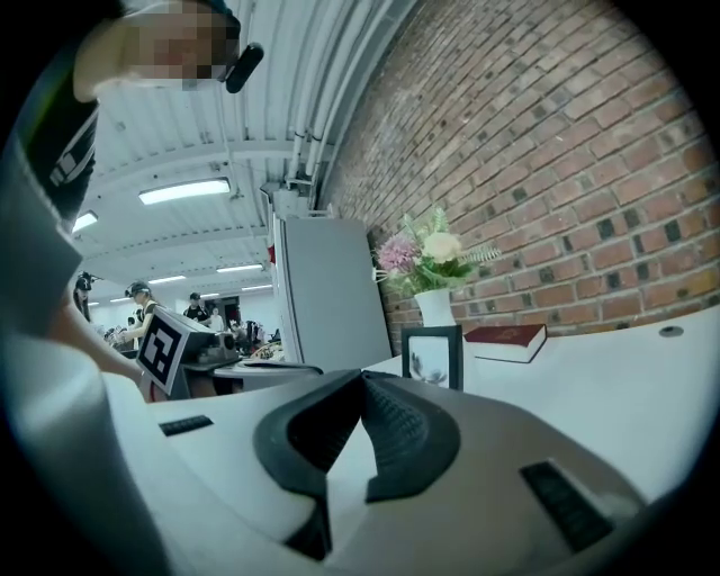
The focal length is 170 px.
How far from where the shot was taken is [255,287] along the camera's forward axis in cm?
431.8

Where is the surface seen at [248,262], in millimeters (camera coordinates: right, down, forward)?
(-2969, -479, 4059)

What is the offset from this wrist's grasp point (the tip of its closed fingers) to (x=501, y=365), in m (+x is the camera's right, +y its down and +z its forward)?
(0.336, 0.143, 0.191)

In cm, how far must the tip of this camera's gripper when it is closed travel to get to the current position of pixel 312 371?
6.6

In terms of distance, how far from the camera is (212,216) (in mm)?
2390

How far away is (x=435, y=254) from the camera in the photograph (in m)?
0.210

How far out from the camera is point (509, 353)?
0.292 m

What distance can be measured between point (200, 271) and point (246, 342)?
238.2 centimetres

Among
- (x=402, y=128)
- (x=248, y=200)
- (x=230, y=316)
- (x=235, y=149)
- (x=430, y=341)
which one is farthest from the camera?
(x=230, y=316)

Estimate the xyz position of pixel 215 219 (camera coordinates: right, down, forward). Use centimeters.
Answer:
(-268.5, -113.7, 250.9)

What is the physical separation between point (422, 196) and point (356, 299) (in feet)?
2.058

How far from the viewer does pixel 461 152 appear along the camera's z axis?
47.3 cm

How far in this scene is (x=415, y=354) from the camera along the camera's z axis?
0.852 ft

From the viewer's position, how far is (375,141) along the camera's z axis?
36.84 inches

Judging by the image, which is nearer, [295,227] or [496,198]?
[496,198]

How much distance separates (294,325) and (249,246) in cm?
390.2

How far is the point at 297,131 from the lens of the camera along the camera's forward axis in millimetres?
1178

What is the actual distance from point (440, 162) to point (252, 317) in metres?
5.181

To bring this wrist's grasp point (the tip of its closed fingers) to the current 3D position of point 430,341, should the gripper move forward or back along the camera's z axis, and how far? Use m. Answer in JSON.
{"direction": "forward", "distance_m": 0.129}

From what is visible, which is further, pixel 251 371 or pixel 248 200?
pixel 248 200

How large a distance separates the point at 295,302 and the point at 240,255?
4240 millimetres

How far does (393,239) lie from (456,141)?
0.604 meters

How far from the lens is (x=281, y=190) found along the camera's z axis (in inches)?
78.43

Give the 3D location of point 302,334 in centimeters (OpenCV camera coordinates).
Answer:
(-27.8, 26.6, 78.5)

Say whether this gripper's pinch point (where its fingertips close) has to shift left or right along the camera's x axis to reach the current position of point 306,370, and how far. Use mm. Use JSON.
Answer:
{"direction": "left", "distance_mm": 43}

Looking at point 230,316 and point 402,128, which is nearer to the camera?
point 402,128

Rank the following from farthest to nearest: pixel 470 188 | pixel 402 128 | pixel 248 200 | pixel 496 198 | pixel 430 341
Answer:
pixel 248 200
pixel 402 128
pixel 470 188
pixel 496 198
pixel 430 341
